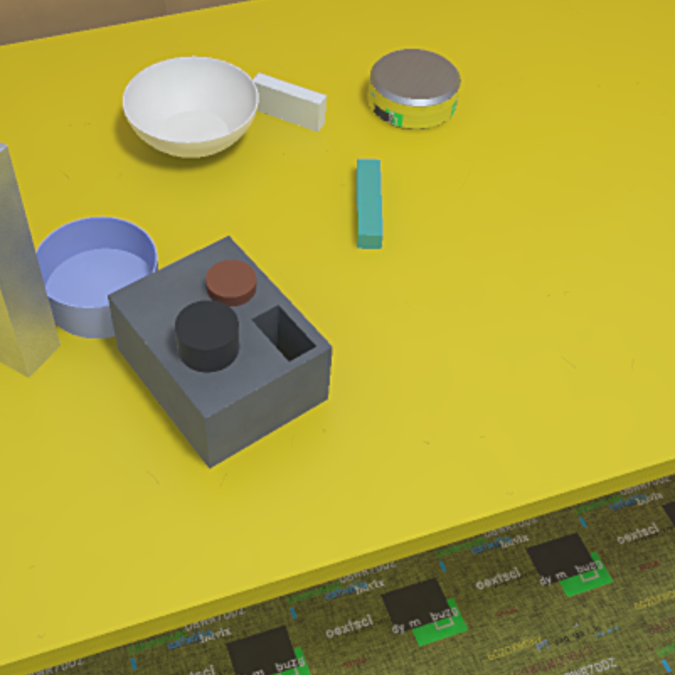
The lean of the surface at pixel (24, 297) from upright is 0 deg.
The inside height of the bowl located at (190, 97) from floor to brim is 4.0 cm.
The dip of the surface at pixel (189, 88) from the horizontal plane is 50 deg.
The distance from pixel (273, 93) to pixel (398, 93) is 11.5 cm.
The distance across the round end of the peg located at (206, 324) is 4.3 cm.
